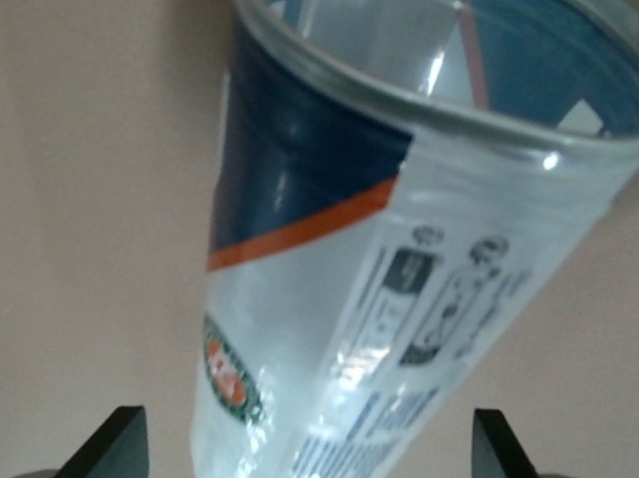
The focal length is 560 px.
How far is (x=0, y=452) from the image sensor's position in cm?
40.8

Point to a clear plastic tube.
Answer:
[397,254]

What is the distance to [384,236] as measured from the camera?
0.078 meters

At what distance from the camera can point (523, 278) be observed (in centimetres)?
8.7

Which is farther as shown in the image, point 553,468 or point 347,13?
point 553,468

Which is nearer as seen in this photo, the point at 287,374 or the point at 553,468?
the point at 287,374

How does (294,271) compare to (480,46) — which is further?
(480,46)

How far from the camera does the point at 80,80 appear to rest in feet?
0.537

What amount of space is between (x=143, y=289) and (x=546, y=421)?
0.179 meters

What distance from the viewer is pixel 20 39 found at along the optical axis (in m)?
0.158

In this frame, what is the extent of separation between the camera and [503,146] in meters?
0.066

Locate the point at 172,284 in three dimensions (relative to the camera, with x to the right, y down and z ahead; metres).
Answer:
(-0.058, 0.018, 0.224)

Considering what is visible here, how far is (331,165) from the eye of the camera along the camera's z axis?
7.3 cm

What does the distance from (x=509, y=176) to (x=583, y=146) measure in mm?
11

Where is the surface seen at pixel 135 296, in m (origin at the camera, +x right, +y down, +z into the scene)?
(-0.077, 0.024, 0.235)

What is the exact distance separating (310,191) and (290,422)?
66mm

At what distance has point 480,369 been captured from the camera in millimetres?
219
